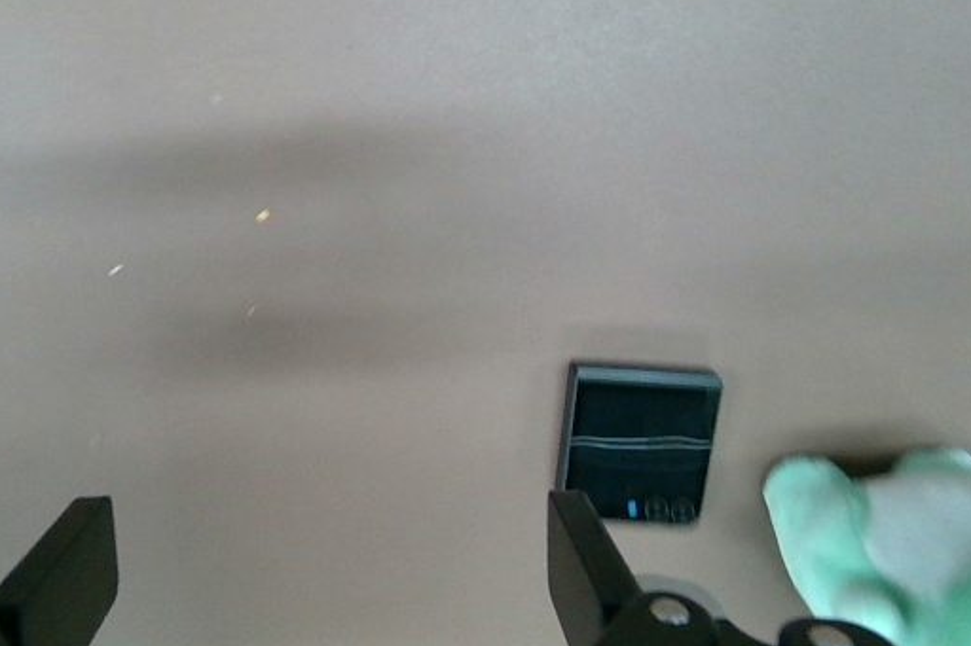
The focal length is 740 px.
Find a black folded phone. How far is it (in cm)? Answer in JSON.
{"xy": [641, 442], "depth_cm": 37.1}
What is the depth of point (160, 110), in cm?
36.0
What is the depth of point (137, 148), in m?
0.36
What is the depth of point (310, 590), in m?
0.41
